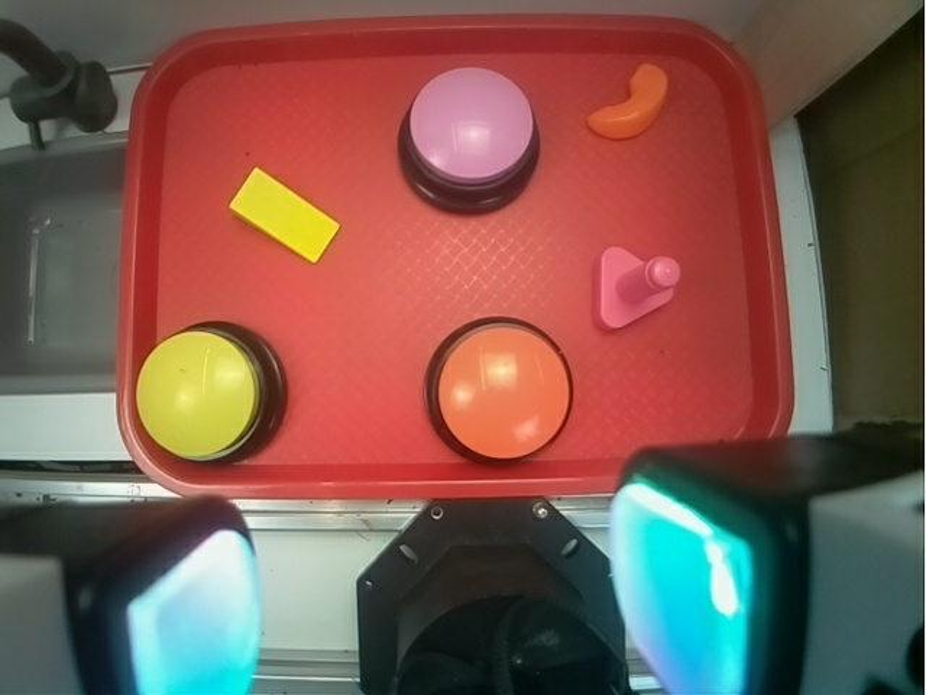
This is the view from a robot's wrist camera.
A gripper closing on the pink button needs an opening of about 7 cm.
